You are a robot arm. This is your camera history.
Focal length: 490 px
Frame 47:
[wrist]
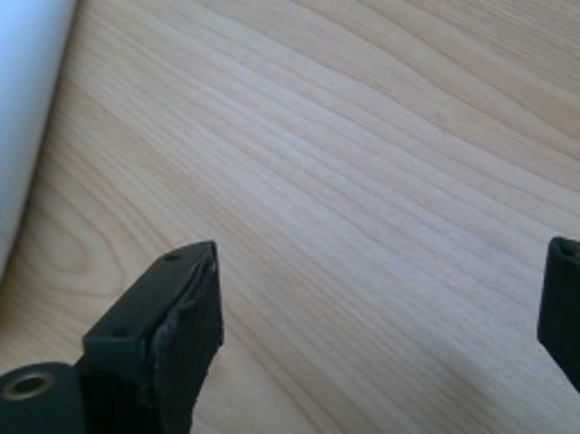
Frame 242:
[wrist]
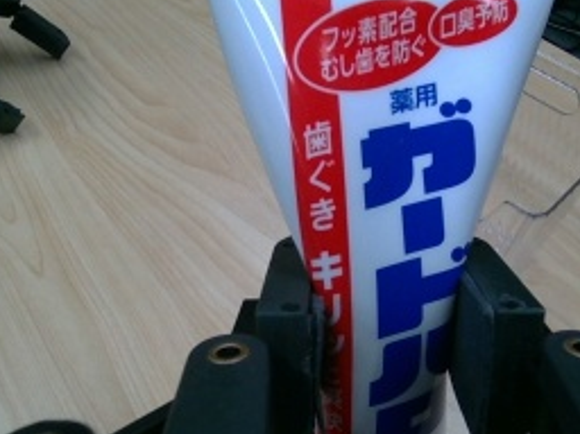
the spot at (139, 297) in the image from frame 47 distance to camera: 0.075 meters
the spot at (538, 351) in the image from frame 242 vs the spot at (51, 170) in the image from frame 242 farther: The spot at (51, 170) in the image from frame 242
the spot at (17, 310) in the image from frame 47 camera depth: 0.142 meters
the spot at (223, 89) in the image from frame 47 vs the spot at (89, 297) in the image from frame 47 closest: The spot at (89, 297) in the image from frame 47
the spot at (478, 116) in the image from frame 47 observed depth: 0.156 meters
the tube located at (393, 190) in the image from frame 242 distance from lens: 0.074 meters
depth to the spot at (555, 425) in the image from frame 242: 0.063 meters
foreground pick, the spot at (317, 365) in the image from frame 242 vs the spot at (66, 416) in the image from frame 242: The spot at (317, 365) in the image from frame 242
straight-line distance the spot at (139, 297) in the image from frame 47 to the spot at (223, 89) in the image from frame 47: 0.110 meters
